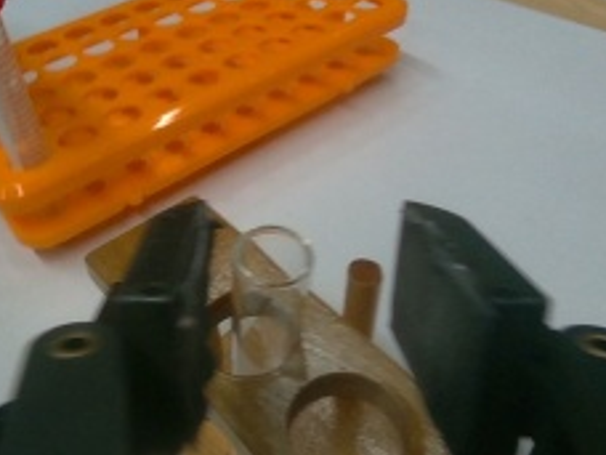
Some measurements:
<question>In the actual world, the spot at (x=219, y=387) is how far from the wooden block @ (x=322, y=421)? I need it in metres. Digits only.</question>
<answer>0.022</answer>
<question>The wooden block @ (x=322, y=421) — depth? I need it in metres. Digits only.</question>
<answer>0.114</answer>
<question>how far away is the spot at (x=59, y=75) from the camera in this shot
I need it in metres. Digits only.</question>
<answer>0.280</answer>
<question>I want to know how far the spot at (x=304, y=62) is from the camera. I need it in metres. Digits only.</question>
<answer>0.290</answer>
